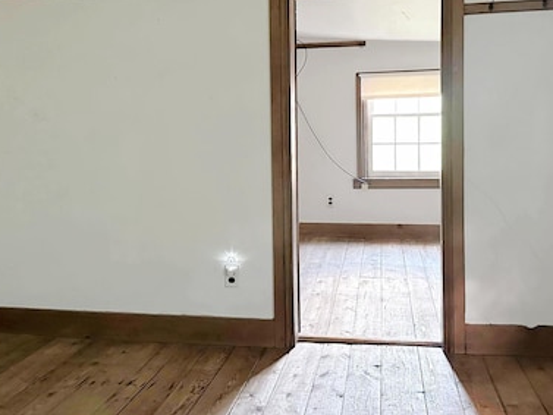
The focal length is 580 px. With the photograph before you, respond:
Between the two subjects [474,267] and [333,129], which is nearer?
[474,267]

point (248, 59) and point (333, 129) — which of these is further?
point (333, 129)

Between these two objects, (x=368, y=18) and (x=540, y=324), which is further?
(x=368, y=18)

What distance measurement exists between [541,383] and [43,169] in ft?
9.64

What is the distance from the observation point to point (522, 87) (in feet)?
9.98

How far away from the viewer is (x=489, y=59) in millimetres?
3045

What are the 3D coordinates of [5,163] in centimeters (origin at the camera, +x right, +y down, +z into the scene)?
(-167, -27, 351)

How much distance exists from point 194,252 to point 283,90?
1.07 meters

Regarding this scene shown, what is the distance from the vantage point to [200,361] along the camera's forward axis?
318 centimetres

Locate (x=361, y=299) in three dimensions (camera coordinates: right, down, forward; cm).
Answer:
(61, 66, 431)

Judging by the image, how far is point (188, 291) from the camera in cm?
344

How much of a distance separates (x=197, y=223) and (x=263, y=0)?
52.2 inches

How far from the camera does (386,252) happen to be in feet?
19.8

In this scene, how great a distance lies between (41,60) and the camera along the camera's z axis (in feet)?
11.2

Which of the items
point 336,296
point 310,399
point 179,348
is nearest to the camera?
point 310,399

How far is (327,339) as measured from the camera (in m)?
3.48

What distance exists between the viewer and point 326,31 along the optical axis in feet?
19.3

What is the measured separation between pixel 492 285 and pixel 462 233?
0.32 metres

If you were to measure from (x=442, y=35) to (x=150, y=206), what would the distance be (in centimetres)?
191

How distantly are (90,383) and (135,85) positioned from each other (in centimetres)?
163

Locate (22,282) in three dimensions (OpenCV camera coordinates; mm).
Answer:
(-1568, 457, 3598)

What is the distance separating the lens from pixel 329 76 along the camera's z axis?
696 centimetres

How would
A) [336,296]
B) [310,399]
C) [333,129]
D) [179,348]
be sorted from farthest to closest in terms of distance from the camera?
[333,129] > [336,296] > [179,348] > [310,399]
